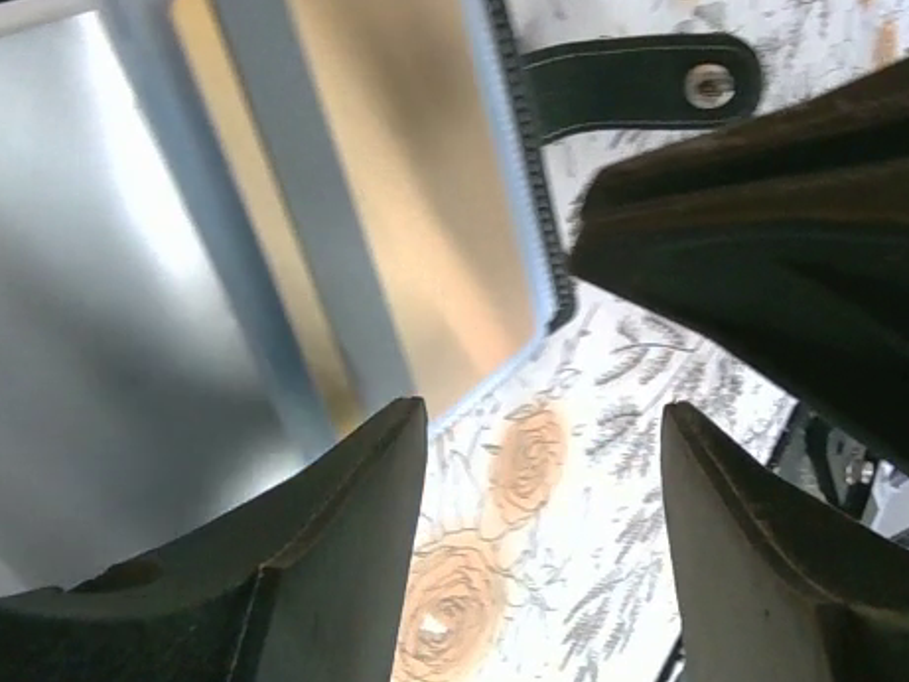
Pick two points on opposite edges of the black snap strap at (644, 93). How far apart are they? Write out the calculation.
Actual size ~ 2.1 cm
Edges: (640, 35), (648, 129)
Size in pixels = sqrt((648 - 640)**2 + (129 - 35)**2) = 94 px
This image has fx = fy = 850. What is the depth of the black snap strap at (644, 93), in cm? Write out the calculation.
Distance = focal length * actual size / size in pixels = 850 * 2.1 / 94 = 19.0 cm
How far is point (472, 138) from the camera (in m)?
0.167
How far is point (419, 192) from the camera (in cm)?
15.7
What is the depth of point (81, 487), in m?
0.128
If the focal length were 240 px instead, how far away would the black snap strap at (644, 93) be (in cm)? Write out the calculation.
Distance = focal length * actual size / size in pixels = 240 * 2.1 / 94 = 5.4 cm
